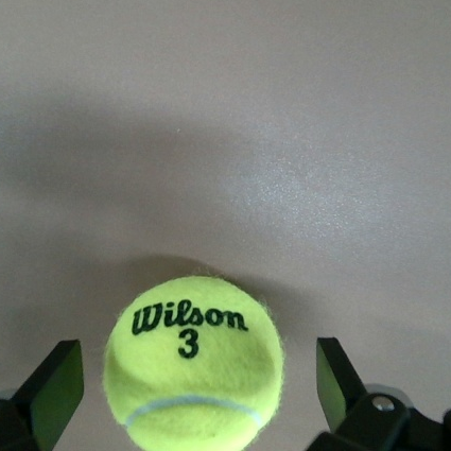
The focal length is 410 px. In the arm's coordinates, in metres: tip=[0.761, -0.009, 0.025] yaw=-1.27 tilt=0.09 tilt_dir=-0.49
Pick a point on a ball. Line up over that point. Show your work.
Ball: at (194, 356)
Going straight down, the gripper lands at: (199, 347)
Gap right in the picture ≈ -0.001 m
Gap up in the picture ≈ 0.010 m (measured parallel to the ground, though from here the point appears below the landing spot)
Picture right, in the arm's axes = (cos(yaw), sin(yaw)) = (cos(-1.27), sin(-1.27)) = (0.296, -0.955)
Picture up, in the arm's axes = (-sin(yaw), cos(yaw)) = (0.955, 0.296)
Move = gap right × picture right + gap up × picture up = -0.001 × (0.296, -0.955) + 0.010 × (0.955, 0.296) = (0.009, 0.004) m
Target = tip + move = (0.761, -0.009) + (0.009, 0.004) = (0.770, -0.005) m
Length of the move = √(0.009² + 0.004²) = 0.010 m
Lined up before moving (within 0.02 m)? 0.010 < 0.02, so yes
